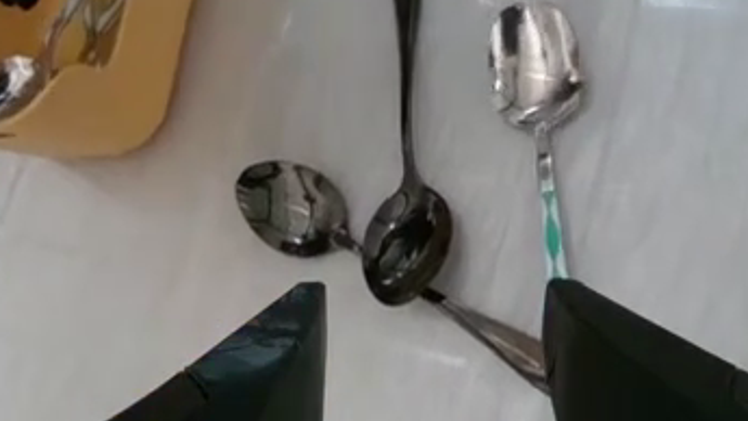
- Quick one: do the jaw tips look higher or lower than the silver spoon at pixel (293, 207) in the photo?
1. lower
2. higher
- 1. lower
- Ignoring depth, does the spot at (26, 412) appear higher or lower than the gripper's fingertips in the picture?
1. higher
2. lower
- 2. lower
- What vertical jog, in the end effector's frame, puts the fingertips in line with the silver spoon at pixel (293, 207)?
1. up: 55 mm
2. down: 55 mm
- 2. down: 55 mm
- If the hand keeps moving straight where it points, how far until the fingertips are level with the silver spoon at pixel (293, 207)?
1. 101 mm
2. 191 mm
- 2. 191 mm
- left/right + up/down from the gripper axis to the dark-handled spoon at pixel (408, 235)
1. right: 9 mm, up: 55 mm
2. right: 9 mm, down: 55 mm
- 2. right: 9 mm, down: 55 mm
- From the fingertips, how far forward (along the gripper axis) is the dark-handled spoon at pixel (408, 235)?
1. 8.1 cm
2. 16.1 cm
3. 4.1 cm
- 2. 16.1 cm
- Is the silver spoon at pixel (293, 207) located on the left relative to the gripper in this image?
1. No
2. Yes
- 2. Yes
